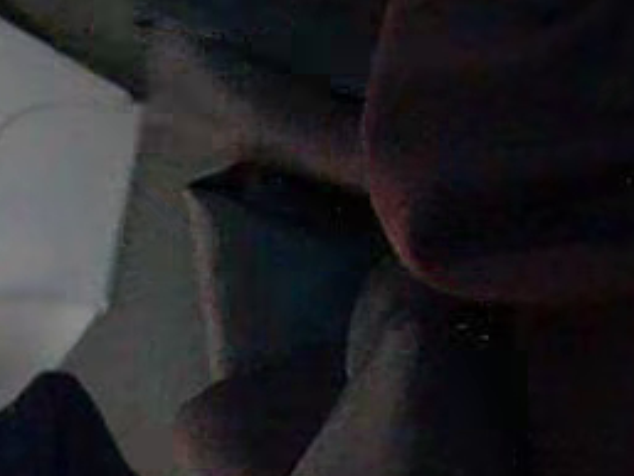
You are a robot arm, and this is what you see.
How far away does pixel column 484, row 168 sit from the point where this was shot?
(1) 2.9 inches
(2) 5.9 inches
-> 1
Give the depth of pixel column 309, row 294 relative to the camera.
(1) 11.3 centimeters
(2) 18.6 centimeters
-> 1
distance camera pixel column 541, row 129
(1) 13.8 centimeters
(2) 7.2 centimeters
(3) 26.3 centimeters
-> 2
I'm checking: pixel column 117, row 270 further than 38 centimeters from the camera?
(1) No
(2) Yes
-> 2
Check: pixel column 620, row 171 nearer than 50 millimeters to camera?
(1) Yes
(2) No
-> 2
